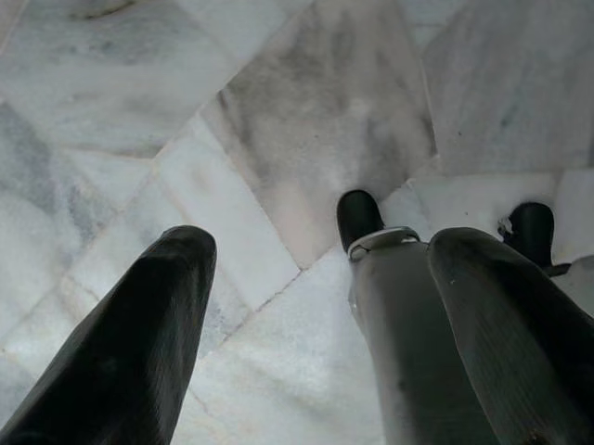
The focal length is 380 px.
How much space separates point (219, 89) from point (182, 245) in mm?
565

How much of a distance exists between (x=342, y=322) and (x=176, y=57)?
513 millimetres

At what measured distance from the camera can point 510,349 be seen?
67mm

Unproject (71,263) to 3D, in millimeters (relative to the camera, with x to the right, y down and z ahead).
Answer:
(-400, 82, 653)

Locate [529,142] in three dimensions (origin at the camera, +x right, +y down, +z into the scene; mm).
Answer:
(361, -118, 590)

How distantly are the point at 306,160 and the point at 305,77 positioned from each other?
0.13 m

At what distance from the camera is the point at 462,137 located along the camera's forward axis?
594 millimetres

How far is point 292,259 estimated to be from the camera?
63.4 centimetres

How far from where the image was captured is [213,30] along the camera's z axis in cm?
58.7

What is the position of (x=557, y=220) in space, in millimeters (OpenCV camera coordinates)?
(417, 5, 606)

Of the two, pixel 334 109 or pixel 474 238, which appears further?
pixel 334 109

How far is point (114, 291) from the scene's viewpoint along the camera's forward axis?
0.07m

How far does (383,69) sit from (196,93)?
0.30 meters

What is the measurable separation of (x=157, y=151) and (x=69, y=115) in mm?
157

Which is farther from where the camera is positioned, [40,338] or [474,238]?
[40,338]

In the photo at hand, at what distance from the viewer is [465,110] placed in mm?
587

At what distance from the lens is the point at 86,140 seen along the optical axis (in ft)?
2.04

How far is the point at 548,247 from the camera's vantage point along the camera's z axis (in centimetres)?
58.9

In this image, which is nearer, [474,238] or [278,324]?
[474,238]

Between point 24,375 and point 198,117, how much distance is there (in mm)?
580

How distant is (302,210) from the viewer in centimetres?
62.2
